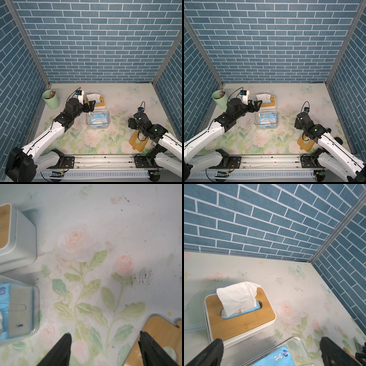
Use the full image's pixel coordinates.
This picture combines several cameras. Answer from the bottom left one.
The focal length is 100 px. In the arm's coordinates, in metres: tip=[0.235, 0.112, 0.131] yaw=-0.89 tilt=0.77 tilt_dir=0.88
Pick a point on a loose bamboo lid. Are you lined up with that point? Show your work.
Loose bamboo lid: pixel (176, 341)
Spot straight below the gripper: (114, 322)
Error right in the image ~ 0.111 m
Error up in the image ~ -0.027 m
Image right, in the arm's axes = (cos(yaw), sin(yaw)) = (cos(-0.89), sin(-0.89)) = (0.629, -0.777)
Image up, in the arm's axes = (-sin(yaw), cos(yaw)) = (0.777, 0.629)
Move = error right * image right + error up * image up = 0.111 * (0.629, -0.777) + (-0.027) * (0.777, 0.629) = (0.049, -0.103) m
Target = tip + move = (0.235, 0.112) + (0.049, -0.103) = (0.284, 0.009) m
Length of the move = sqrt(0.049**2 + (-0.103)**2) = 0.114 m
Lined up (within 0.02 m)? 0.114 >= 0.02, so no
